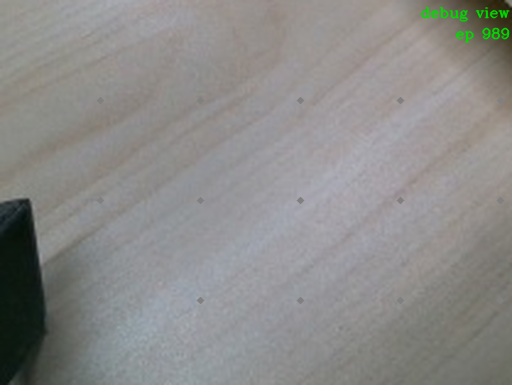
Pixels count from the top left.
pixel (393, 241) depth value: 10.8 cm
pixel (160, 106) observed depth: 12.0 cm
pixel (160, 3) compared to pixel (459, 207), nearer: pixel (459, 207)
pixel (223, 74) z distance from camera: 12.5 cm
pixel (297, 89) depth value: 12.3 cm
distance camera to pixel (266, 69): 12.6 cm
